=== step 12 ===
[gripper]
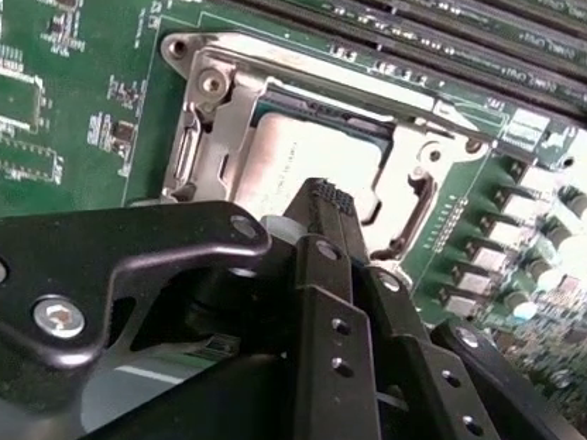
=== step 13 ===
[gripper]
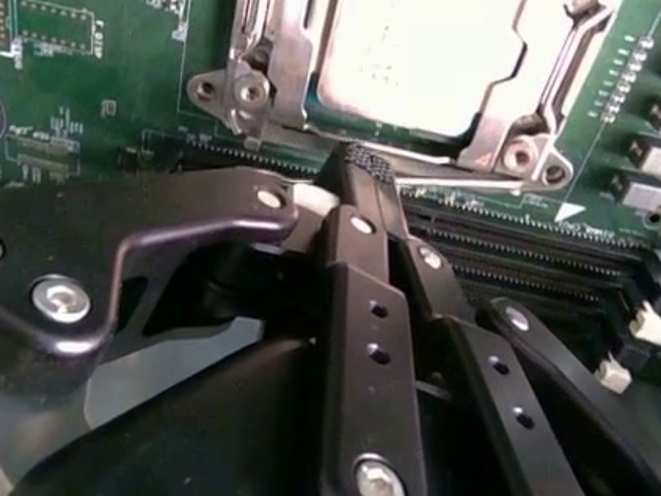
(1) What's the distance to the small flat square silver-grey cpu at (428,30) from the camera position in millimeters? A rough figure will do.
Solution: 139 millimeters
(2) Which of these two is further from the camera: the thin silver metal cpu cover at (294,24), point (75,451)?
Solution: The thin silver metal cpu cover at (294,24)
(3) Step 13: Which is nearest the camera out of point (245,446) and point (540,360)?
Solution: Point (245,446)
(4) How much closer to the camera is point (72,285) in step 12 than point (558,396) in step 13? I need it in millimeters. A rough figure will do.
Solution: 28 millimeters
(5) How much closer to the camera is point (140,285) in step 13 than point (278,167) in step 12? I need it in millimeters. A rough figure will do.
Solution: 77 millimeters
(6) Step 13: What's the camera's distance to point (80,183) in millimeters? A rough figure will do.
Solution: 90 millimeters
